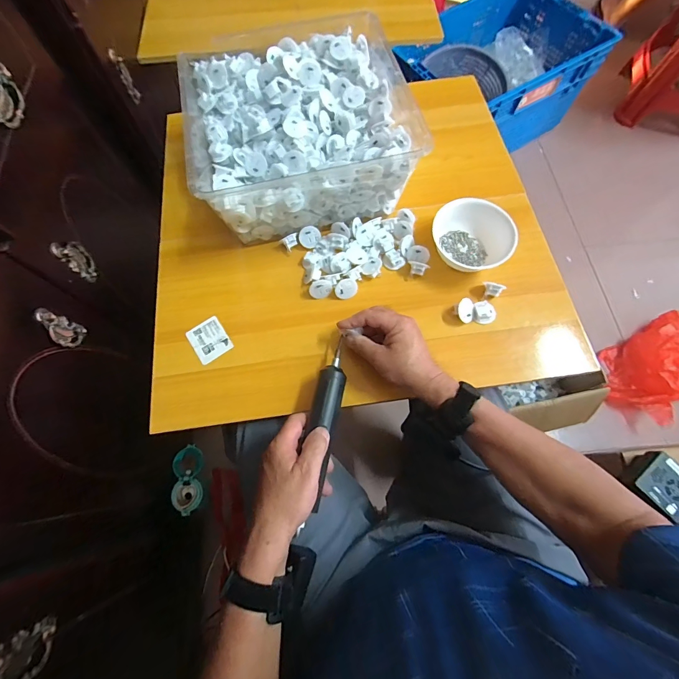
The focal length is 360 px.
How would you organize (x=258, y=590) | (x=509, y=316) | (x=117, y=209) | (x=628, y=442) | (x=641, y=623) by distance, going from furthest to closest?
(x=628, y=442)
(x=117, y=209)
(x=509, y=316)
(x=258, y=590)
(x=641, y=623)

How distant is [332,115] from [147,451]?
72.6cm

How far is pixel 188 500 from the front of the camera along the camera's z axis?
73.1 centimetres

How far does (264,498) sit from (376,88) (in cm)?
56.2

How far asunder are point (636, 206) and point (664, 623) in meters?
1.324

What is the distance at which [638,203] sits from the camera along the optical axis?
3.834 ft

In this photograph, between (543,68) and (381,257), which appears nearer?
(381,257)

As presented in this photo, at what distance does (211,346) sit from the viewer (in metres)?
0.510

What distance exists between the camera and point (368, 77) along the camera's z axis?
1.691 ft

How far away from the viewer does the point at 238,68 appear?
0.510 m

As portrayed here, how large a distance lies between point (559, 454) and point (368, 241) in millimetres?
360

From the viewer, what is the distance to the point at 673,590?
272 mm

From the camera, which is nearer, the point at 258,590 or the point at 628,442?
the point at 258,590

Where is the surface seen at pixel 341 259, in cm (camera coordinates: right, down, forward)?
(0.2, -11.9, 52.5)

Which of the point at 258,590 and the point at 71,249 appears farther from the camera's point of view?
the point at 71,249

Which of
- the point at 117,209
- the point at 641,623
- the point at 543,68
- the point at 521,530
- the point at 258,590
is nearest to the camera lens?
the point at 641,623

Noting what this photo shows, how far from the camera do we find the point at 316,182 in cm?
50.0

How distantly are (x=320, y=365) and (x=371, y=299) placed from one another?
0.409 ft

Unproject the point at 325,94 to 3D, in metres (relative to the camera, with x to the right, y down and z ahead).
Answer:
(-0.022, -0.368, 0.521)

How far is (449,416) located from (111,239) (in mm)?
597

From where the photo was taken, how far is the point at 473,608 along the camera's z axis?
0.309 meters

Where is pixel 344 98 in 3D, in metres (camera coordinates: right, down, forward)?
(0.006, -0.357, 0.514)

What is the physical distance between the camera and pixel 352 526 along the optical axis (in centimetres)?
52.4
